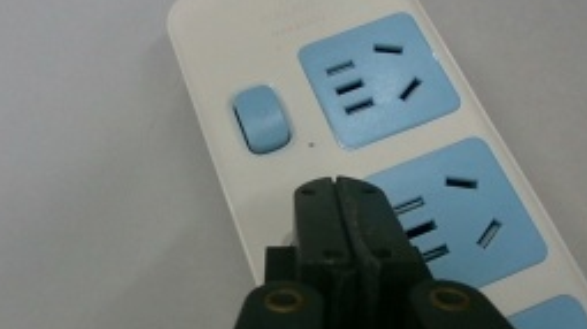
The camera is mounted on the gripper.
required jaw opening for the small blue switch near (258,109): 1.2cm.
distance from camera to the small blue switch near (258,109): 13.3cm.
